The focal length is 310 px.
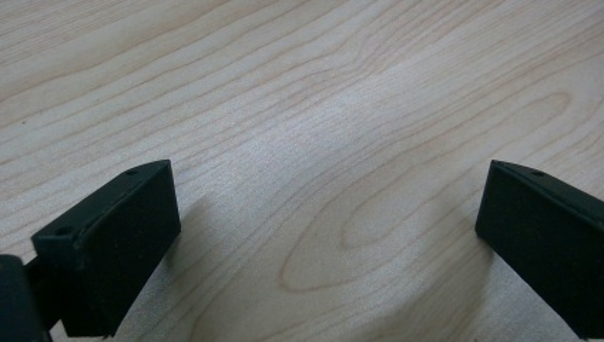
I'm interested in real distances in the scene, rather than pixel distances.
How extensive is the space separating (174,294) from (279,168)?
0.049 m

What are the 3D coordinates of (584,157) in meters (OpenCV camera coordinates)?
(0.098, -0.005, 0.106)

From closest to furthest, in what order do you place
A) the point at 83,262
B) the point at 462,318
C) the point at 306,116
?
the point at 83,262 → the point at 462,318 → the point at 306,116

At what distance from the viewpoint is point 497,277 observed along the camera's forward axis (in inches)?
3.57

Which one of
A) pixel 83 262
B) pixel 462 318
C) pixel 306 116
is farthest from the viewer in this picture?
pixel 306 116

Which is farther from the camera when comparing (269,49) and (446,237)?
(269,49)

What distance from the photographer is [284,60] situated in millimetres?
124

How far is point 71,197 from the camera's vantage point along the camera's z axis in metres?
0.100

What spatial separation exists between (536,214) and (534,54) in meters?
0.093

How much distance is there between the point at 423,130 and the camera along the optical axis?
0.111 m

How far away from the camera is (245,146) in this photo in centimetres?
10.8

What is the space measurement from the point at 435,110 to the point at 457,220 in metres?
0.042

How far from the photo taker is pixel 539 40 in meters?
0.128

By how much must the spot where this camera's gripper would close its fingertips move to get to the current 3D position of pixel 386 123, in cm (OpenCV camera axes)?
(2.1, -1.9, 0.0)

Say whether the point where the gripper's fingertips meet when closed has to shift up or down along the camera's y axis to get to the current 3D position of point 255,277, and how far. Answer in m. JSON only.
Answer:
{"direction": "down", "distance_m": 0.029}

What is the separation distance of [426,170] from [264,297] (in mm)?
66

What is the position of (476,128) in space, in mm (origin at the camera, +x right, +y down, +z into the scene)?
(63, -15, 111)

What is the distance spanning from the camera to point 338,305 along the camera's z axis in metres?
0.088

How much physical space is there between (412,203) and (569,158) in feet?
0.193

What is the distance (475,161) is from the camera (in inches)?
4.16

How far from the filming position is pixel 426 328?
85 mm

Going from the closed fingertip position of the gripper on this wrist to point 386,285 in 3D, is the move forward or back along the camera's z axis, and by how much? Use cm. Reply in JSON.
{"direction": "back", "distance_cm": 2.2}

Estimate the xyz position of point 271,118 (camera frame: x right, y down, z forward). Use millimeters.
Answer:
(-11, -19, 113)

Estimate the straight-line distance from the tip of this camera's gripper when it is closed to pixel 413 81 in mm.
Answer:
50

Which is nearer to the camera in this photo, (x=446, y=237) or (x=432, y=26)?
(x=446, y=237)
